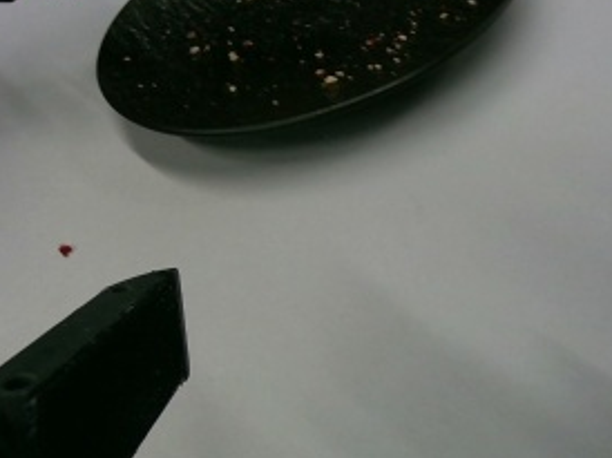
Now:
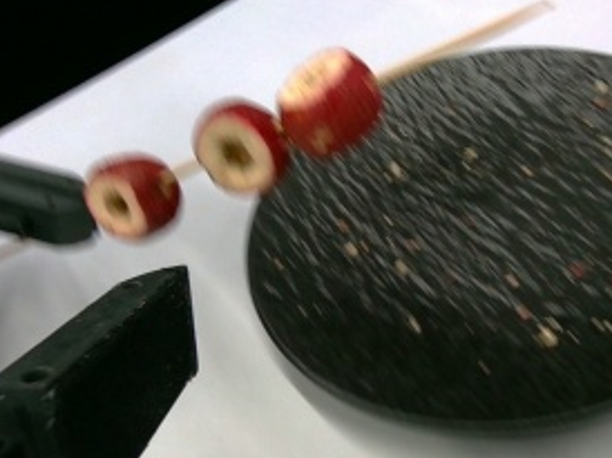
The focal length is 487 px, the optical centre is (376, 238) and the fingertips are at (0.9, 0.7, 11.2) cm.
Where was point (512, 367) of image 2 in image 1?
[297, 99]
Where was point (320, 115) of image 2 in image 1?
out of view
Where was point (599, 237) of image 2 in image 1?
[397, 11]
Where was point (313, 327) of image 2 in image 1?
[147, 94]
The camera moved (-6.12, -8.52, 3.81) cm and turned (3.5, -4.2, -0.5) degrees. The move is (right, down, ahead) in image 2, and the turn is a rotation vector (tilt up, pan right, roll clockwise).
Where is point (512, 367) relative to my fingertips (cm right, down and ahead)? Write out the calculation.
Match in image 1: (297, 99)
Lens distortion: small
Corrected for the turn = (297, 99) rotated by (-3.5, 4.2, 0.5) degrees = (335, 131)
Disparity in y = 131 - 367 = -236 px
Pixels from centre = 131 - 238 = -107 px
Depth = (focal length · move down - pixels from centre · move ahead) / disparity = (487 · (-8.52) - (-107) · 3.81) / (-236) = (-4149.24 - (-407.67)) / (-236) = -3741.57 / (-236) = 15.9 cm
Right of the camera = (x - centre x) · depth / focal length = (512 - 376) · 15.9 / 487 = 4.4 cm
Down from the camera = (y - centre y) · depth / focal length = (367 - 238) · 15.9 / 487 = 4.2 cm
From the fingertips = (right, down, depth) - fingertips = (4.4, 4.2, 15.9) - (0.9, 0.7, 11.2) = (3.5, 3.5, 4.7) cm
Would closing now pinch that exact spot? no
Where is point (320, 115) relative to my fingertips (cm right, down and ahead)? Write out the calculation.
Match in image 1: out of view, so can't triangulate
Depth by eye ≈ 14.6 cm
Right of the camera = (x - centre x) · depth / focal length = (320 - 376) · 14.6 / 487 = -1.7 cm
Down from the camera = (y - centre y) · depth / focal length = (115 - 238) · 14.6 / 487 = -3.7 cm
From the fingertips = (right, down, depth) - fingertips = (-1.7, -3.7, 14.6) - (0.9, 0.7, 11.2) = (-2.6, -4.4, 3.4) cm
Would closing now pinch that exact spot? no
